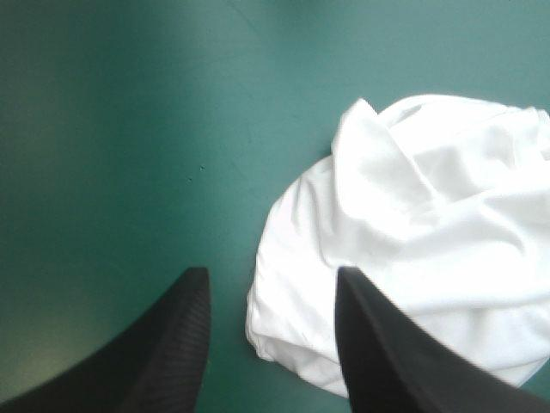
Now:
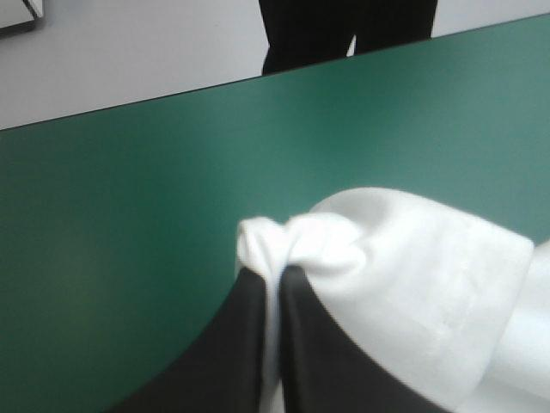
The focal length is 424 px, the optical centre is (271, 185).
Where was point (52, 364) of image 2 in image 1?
out of view
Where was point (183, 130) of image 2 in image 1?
out of view
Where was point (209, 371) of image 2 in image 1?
on the gripper
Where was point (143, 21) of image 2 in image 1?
out of view
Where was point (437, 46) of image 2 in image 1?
out of view
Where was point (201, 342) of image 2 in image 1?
on the gripper
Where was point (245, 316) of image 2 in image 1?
on the gripper
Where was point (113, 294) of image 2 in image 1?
out of view
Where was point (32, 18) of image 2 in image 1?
out of view
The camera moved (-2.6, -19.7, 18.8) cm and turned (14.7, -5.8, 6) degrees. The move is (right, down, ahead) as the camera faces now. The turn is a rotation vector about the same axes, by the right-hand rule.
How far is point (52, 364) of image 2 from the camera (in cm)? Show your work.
In image 1: out of view, so can't triangulate
Depth by eye ~ 25.3 cm
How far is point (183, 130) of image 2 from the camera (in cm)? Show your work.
In image 1: out of view, so can't triangulate
Depth by eye ~ 34.7 cm
